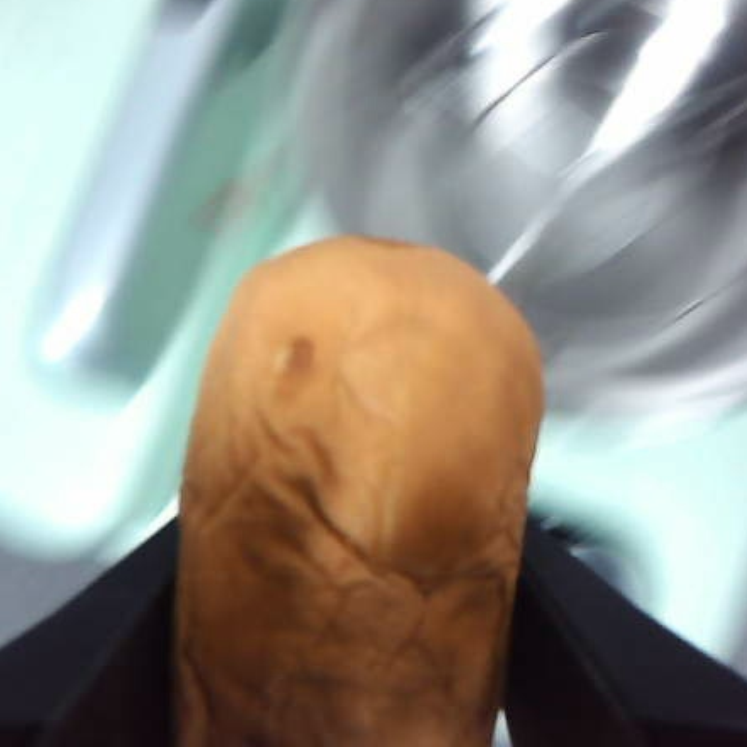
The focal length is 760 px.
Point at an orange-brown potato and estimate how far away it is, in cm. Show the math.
Location: (370, 407)
Endpoints: (185, 478), (522, 529)
Apparent span = √((522 − 185)² + (529 − 478)²) = 341 px
Physical span ≈ 4.2 cm
Distance from the camera = focal length × physical span / apparent span = 760 × 4.2 / 341 = 9.4 cm
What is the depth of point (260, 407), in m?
0.091
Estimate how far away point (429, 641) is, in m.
0.084
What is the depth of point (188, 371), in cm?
24.4
